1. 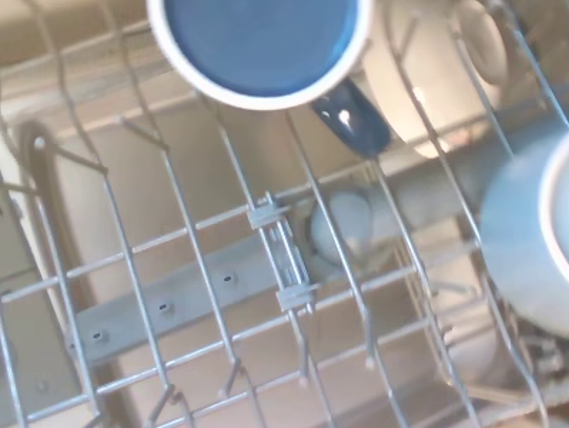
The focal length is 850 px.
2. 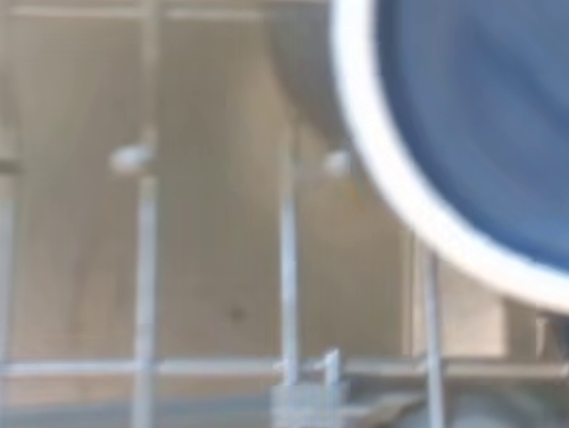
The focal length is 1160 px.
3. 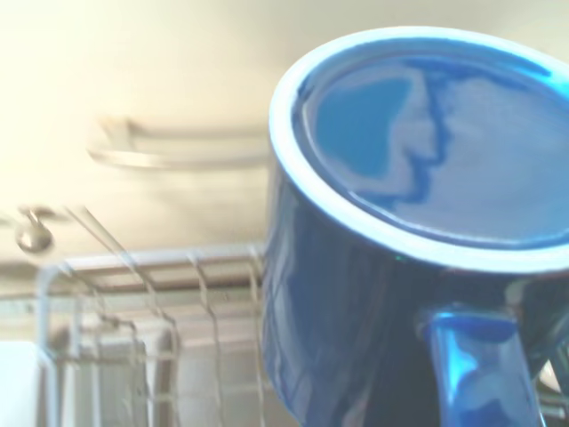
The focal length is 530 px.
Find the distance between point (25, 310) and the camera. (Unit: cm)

66

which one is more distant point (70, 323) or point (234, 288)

point (234, 288)

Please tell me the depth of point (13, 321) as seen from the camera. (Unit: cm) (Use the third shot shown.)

65

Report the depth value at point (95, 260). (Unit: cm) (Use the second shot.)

55

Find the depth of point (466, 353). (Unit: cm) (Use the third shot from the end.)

75

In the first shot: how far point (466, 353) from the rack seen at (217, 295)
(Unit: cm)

36

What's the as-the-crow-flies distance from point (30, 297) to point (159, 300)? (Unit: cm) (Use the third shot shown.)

15

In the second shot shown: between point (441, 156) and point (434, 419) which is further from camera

point (434, 419)

